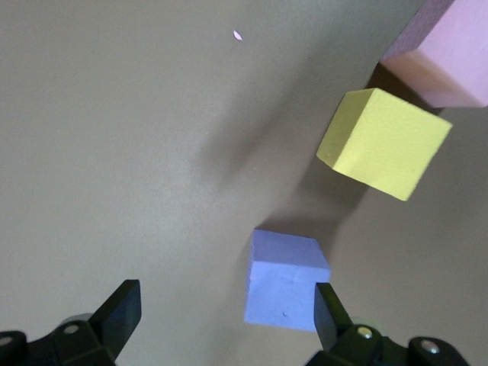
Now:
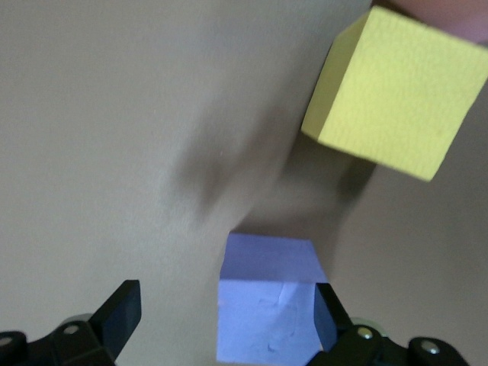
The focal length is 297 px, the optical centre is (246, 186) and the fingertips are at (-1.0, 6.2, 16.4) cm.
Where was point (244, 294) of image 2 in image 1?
[270, 272]
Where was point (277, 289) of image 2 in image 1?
[294, 270]
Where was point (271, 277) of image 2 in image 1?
[290, 262]
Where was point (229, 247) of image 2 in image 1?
[255, 239]
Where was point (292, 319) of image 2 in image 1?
[302, 293]
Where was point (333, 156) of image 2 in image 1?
[338, 177]
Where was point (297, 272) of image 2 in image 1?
[308, 260]
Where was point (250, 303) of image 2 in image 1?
[273, 279]
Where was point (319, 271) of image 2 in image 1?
[324, 260]
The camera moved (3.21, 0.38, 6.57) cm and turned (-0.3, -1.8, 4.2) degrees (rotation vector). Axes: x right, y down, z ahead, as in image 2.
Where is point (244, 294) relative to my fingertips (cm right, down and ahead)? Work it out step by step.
Match in image 1: (270, 272)
Lens distortion: small
Corrected for the turn = (270, 272) rotated by (0.3, 1.8, -4.2) degrees = (286, 268)
Parallax in x = 286 - 244 = 42 px
Pixels from centre = 286 - 246 = 40 px
Depth = (focal length × move right - pixels from centre × move ahead) / parallax = (297 × 3.21 - 40 × 6.57) / 42 = (953.37 - 262.8) / 42 = 690.57 / 42 = 16.4 cm
Right of the camera = (x - centre x) × depth / focal length = (244 - 246) × 16.4 / 297 = -0.1 cm
Down from the camera = (y - centre y) × depth / focal length = (294 - 186) × 16.4 / 297 = 6.0 cm
From the fingertips = (right, down, depth) - fingertips = (-0.1, 6.0, 16.4) - (-1.0, 6.2, 16.4) = (0.9, -0.2, 0.0) cm
Between the fingers? yes
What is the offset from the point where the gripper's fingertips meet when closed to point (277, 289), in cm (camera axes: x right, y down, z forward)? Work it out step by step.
Match in image 1: (294, 270)
Lens distortion: small
Corrected for the turn = (294, 270) rotated by (0.3, 1.8, -4.2) degrees = (310, 265)
Parallax in x = 310 - 277 = 33 px
Pixels from centre = 310 - 246 = 64 px
Depth = (focal length × move right - pixels from centre × move ahead) / parallax = (297 × 3.21 - 64 × 6.57) / 33 = (953.37 - 420.48) / 33 = 532.89 / 33 = 16.1 cm
Right of the camera = (x - centre x) × depth / focal length = (277 - 246) × 16.1 / 297 = 1.7 cm
Down from the camera = (y - centre y) × depth / focal length = (289 - 186) × 16.1 / 297 = 5.6 cm
From the fingertips = (right, down, depth) - fingertips = (1.7, 5.6, 16.1) - (-1.0, 6.2, 16.4) = (2.7, -0.6, -0.3) cm
Between the fingers? maybe
